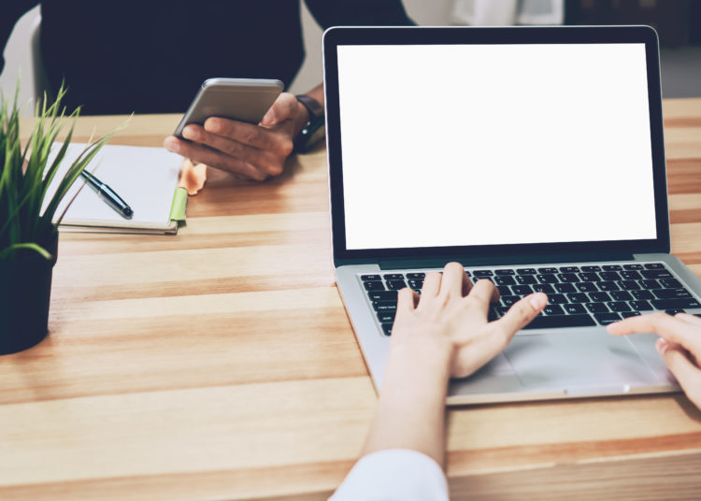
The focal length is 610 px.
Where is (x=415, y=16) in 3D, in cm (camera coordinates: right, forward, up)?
(32, 300, 116)

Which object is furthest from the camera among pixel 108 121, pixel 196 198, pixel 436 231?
pixel 108 121

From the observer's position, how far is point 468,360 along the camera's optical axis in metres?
0.48

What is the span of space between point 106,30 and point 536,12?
2269 millimetres

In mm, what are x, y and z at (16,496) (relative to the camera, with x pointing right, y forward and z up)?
(-220, 399, -162)

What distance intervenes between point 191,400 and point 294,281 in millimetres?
208

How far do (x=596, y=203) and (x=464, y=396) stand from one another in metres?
0.33

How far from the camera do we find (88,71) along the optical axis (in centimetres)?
133

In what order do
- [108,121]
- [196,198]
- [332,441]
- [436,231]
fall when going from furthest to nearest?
[108,121]
[196,198]
[436,231]
[332,441]

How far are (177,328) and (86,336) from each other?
0.08m

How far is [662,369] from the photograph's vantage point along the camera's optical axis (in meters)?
0.51

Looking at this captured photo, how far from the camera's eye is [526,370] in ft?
1.65

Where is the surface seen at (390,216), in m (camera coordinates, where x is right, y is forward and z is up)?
(0.04, 0.66, 0.04)

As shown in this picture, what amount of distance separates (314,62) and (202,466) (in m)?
2.65

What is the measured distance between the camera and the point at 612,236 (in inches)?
27.0

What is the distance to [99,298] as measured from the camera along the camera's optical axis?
24.2 inches

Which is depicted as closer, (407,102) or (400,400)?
(400,400)

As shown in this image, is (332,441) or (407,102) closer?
(332,441)

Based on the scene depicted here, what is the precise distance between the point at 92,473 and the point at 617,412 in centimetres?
39

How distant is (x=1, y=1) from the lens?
1212 millimetres

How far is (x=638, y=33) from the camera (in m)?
0.70

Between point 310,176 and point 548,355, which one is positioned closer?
point 548,355

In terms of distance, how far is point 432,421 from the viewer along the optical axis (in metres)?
0.43
